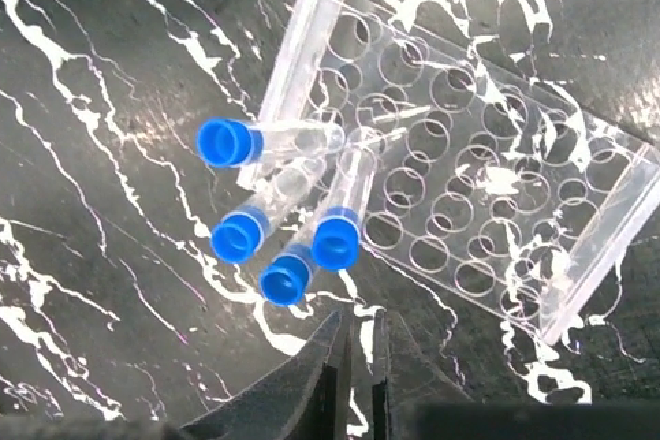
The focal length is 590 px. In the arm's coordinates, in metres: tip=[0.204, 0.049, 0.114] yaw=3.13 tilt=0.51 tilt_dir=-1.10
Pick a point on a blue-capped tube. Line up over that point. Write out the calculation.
Blue-capped tube: pixel (242, 230)
Spot straight below the gripper: (431, 195)
Offset right in the image ≈ -0.038 m
Offset up in the image ≈ 0.015 m, after correcting for the viewing angle (in raw pixels, the point is below the landing spot)
Image right, in the arm's axes = (cos(yaw), sin(yaw)) = (cos(3.13), sin(3.13)) = (-1.000, 0.012)
Image up, in the arm's axes = (-sin(yaw), cos(yaw)) = (-0.012, -1.000)
Move = offset right * image right + offset up * image up = -0.038 * (-1.000, 0.012) + 0.015 * (-0.012, -1.000) = (0.038, -0.015) m
Goal = tip + move = (0.204, 0.049) + (0.038, -0.015) = (0.242, 0.034) m
Distance to move = sqrt(0.038^2 + (-0.015)^2) = 0.041 m
Lined up before the move (within 0.02 m)? 0.041 >= 0.02, so no
